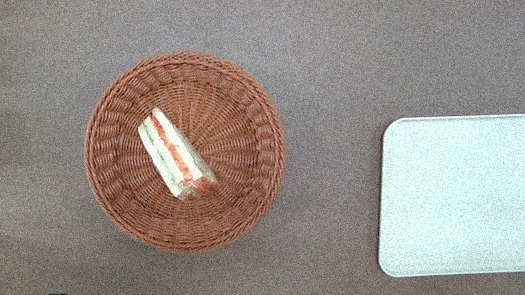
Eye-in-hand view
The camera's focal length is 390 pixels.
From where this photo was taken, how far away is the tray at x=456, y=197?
Around 63.5 centimeters.

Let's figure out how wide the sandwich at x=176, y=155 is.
5.6 centimeters wide.

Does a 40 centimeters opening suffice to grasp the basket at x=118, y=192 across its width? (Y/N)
Y.

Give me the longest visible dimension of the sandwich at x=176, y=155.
Roughly 13.1 centimeters at its longest.

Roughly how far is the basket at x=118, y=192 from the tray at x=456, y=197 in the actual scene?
Best guess: 55.0 centimeters.

